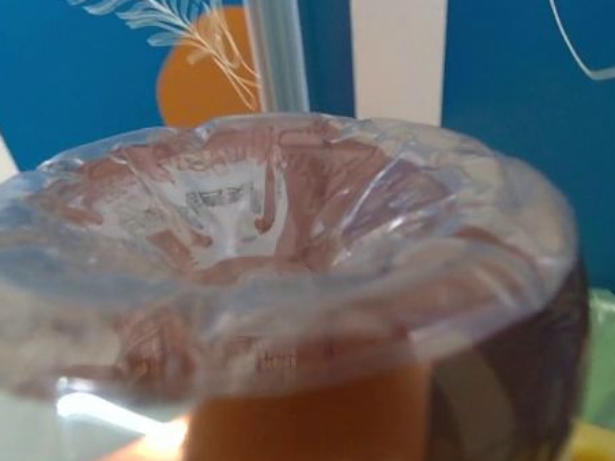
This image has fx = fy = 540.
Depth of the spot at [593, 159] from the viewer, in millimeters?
256 millimeters
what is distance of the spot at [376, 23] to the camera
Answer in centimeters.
37.7 centimeters
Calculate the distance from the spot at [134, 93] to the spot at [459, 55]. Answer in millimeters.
315 millimeters
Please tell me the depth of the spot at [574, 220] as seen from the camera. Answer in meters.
0.281 meters
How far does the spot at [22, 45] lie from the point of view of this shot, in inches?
16.9 inches
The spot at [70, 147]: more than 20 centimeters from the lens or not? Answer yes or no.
yes
